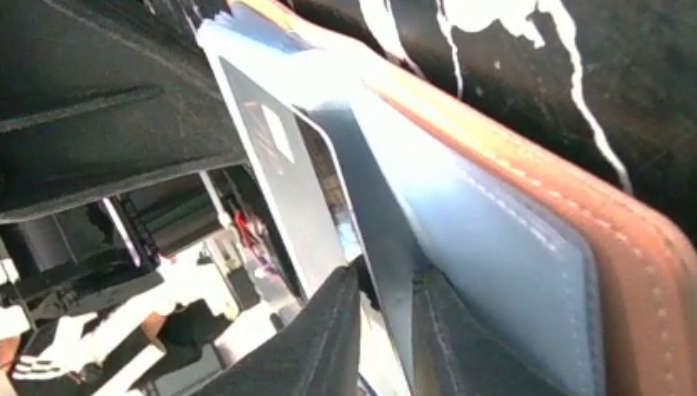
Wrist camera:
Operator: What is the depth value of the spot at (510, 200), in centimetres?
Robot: 8.1
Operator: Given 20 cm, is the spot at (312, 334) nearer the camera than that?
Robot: yes
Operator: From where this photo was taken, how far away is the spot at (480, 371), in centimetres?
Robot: 8.8
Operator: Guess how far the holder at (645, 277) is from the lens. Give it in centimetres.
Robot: 6.7
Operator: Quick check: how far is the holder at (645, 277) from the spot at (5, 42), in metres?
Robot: 0.160
